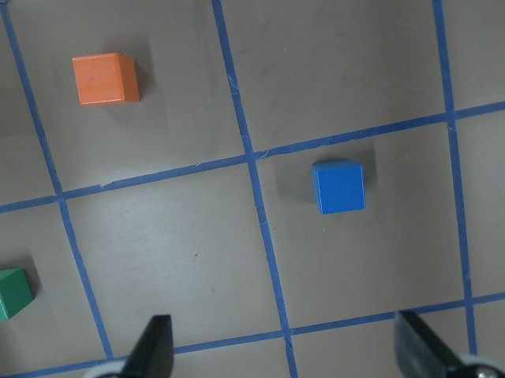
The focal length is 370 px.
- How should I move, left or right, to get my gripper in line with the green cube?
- left
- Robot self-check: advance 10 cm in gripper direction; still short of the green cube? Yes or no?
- yes
